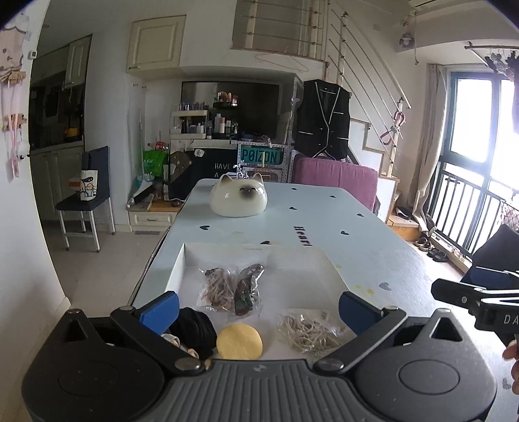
Question: how long the cat-face bowl is?
Answer: Approximately 17.1 cm

Question: The table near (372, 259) or the white tray, which one's closer?
Answer: The white tray

Question: More than 5.9 cm wide: is that true of the cat-face bowl? (Y/N)
Answer: Y

Question: Compute the norm of the vector from the table to the cat-face bowl near (238, 198).
Answer: Approximately 39.4 cm

